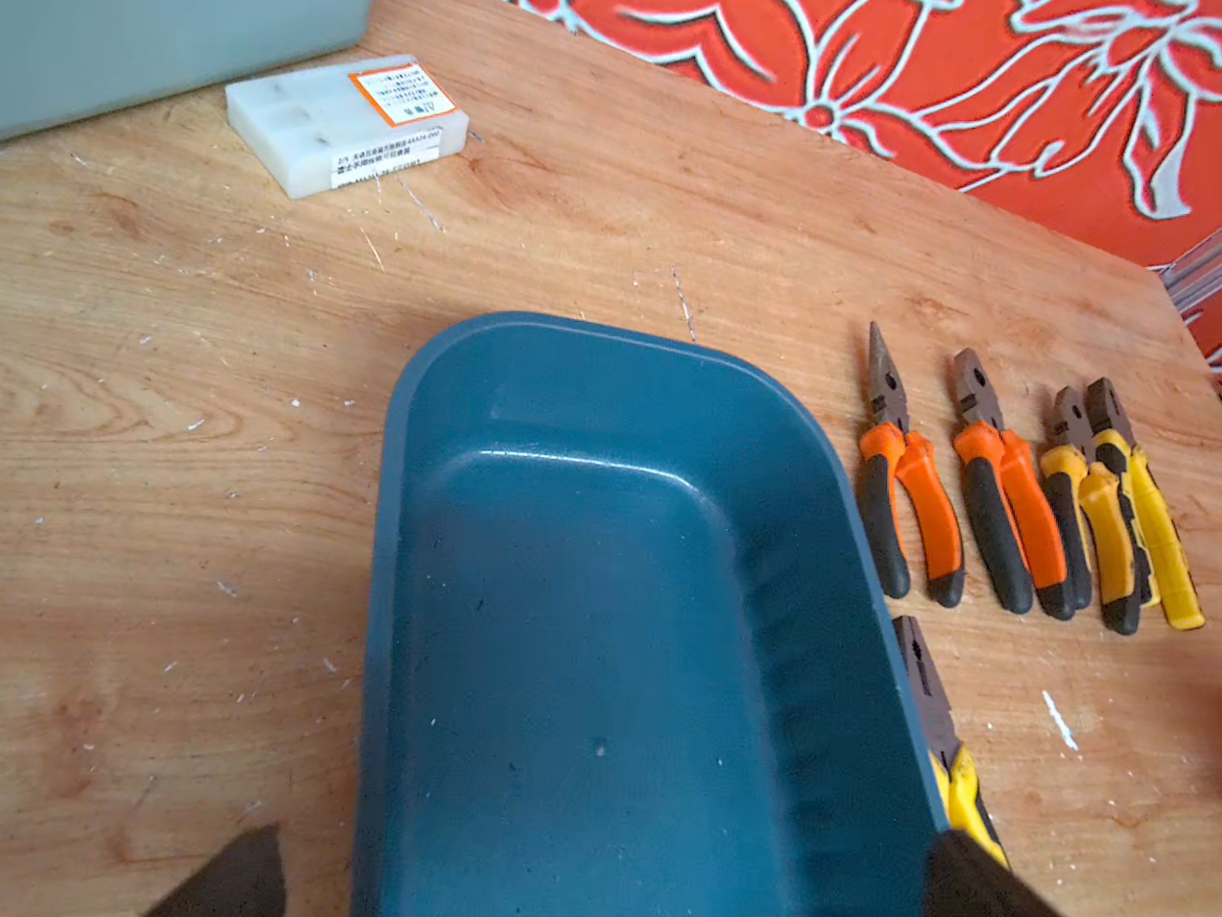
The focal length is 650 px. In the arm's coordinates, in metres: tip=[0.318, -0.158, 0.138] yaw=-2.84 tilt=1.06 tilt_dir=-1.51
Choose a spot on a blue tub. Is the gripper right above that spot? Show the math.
Blue tub: at (652, 818)
Spot straight below the gripper: (439, 886)
Offset right in the image ≈ 0.070 m
Offset up in the image ≈ 0.019 m
Image right, in the arm's axes = (cos(yaw), sin(yaw)) = (cos(-2.84), sin(-2.84)) = (-0.955, -0.297)
Image up, in the arm's axes = (-sin(yaw), cos(yaw)) = (0.297, -0.955)
Move = offset right × image right + offset up × image up = 0.070 × (-0.955, -0.297) + 0.019 × (0.297, -0.955) = (-0.061, -0.039) m
Target = tip + move = (0.318, -0.158) + (-0.061, -0.039) = (0.257, -0.197) m
Distance to move = √((-0.061)² + (-0.039)²) = 0.072 m
Lined up (within 0.02 m)? 0.072 ≥ 0.02, so no
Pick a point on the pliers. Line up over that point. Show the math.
Pliers: at (895, 450)
Spot straight below the gripper: (439, 886)
Offset right in the image ≈ 0.211 m
Offset up in the image ≈ 0.186 m
Image right, in the arm's axes = (cos(yaw), sin(yaw)) = (cos(-2.84), sin(-2.84)) = (-0.955, -0.297)
Image up, in the arm's axes = (-sin(yaw), cos(yaw)) = (0.297, -0.955)
Move = offset right × image right + offset up × image up = 0.211 × (-0.955, -0.297) + 0.186 × (0.297, -0.955) = (-0.146, -0.240) m
Target = tip + move = (0.318, -0.158) + (-0.146, -0.240) = (0.172, -0.398) m
Distance to move = √((-0.146)² + (-0.240)²) = 0.281 m
Lined up already (within 0.02 m)? 0.281 ≥ 0.02, so no
